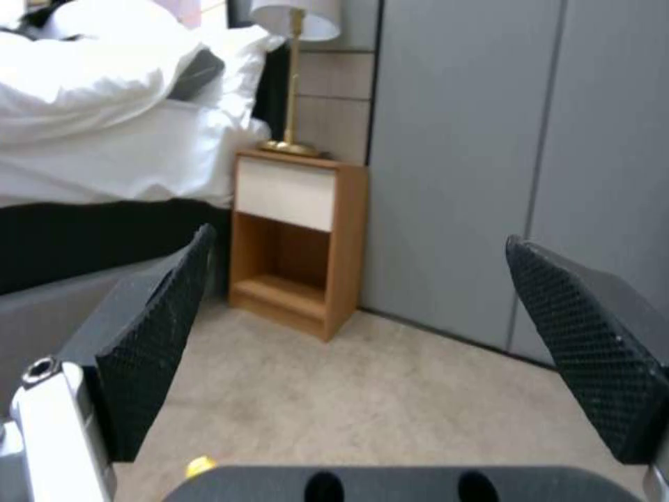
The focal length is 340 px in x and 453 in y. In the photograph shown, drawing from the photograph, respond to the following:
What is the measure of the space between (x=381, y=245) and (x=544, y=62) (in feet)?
2.237

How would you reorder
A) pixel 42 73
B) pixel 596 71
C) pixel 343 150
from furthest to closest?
pixel 343 150, pixel 596 71, pixel 42 73

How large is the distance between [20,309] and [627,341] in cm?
89.5

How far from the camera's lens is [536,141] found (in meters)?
1.057

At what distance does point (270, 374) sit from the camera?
2.951ft

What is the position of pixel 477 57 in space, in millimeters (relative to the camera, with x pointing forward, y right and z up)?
(1095, 468, 483)

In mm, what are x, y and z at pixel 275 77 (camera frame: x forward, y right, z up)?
(1330, -230, 525)

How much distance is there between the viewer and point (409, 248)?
4.123 feet

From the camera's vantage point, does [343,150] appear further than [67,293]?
Yes

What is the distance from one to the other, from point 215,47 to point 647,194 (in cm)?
141.5

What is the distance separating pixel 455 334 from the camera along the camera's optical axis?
122.5 centimetres

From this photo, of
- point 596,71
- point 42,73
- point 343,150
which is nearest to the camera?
point 42,73

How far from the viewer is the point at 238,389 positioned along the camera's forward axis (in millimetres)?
824

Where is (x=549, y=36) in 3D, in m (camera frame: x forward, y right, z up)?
(1.015, 0.655, 0.499)

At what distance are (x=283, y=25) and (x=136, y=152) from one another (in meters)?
0.653

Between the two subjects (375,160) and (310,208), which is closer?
(310,208)

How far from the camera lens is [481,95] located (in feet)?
3.623

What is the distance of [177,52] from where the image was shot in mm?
921

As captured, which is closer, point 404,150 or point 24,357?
point 24,357

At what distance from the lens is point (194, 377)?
33.36 inches

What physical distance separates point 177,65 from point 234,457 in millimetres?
758

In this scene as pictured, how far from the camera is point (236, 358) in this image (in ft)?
3.084

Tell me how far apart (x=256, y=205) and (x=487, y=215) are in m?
0.772
